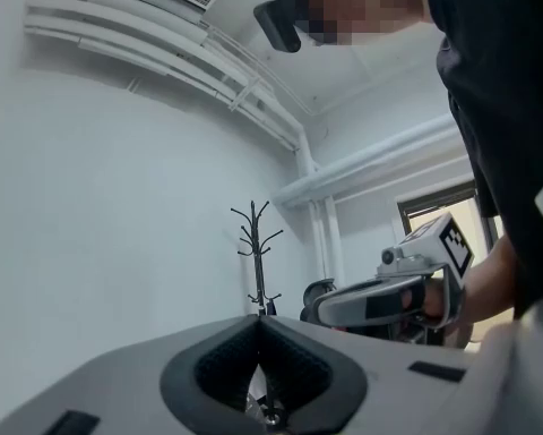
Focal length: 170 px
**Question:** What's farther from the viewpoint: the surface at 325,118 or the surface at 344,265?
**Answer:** The surface at 325,118.

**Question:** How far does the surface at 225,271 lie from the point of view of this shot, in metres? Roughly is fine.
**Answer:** 1.3 m.

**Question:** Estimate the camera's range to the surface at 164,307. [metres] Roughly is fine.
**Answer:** 0.9 m.

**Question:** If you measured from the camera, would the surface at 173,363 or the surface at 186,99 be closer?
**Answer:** The surface at 173,363.

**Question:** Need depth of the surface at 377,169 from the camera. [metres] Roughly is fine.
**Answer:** 1.4 m.

